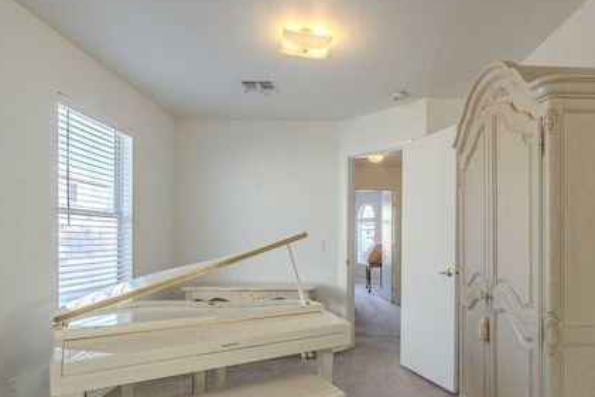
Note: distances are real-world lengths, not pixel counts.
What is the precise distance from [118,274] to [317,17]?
2.53 m

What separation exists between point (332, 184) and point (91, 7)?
2470 mm

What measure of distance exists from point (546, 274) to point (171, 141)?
12.7 feet

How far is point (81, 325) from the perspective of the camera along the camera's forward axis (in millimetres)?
1833

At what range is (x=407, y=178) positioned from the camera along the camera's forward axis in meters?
3.23

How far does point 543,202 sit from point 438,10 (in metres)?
1.28

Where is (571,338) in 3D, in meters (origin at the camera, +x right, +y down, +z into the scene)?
(1.01, 0.51, 1.17)

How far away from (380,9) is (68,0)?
1.64 metres

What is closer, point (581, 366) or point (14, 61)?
point (581, 366)

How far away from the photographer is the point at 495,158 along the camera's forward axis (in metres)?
1.63

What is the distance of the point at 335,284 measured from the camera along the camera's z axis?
392 cm

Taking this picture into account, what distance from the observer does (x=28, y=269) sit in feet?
7.58

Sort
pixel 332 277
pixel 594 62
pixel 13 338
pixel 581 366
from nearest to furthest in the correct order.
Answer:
1. pixel 581 366
2. pixel 594 62
3. pixel 13 338
4. pixel 332 277

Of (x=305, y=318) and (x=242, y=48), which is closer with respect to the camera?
(x=305, y=318)

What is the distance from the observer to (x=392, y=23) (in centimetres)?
217

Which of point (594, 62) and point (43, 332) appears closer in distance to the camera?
point (594, 62)

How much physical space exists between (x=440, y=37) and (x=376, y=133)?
146 centimetres

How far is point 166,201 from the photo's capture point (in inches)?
160

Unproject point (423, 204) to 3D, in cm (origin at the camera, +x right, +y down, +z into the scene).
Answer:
(108, 5, 301)

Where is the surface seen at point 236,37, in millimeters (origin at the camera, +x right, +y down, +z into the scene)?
(-340, -974, 2482)

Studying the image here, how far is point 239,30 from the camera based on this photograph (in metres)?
2.39

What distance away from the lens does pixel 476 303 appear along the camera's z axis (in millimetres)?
1814

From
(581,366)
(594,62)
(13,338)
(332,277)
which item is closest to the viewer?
(581,366)
